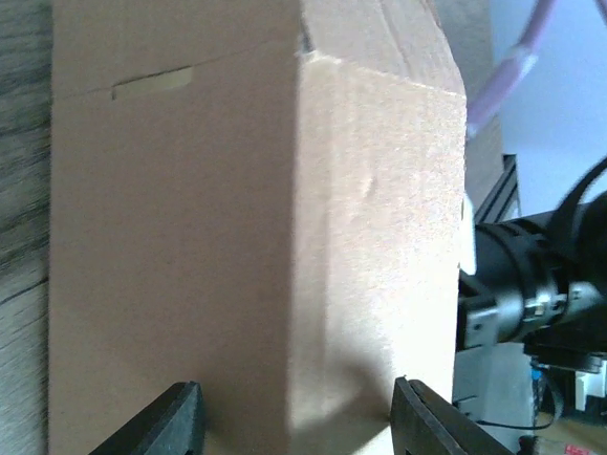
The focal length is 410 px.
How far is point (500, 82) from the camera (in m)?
0.139
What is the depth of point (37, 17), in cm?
13.1
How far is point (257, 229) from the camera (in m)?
0.082
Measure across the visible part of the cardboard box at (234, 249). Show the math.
Actual span ~ 12.1 cm
Edge pixels: (51, 248), (458, 252)
Span in the image = sqrt((458 - 51)**2 + (252 - 248)**2) = 407 px
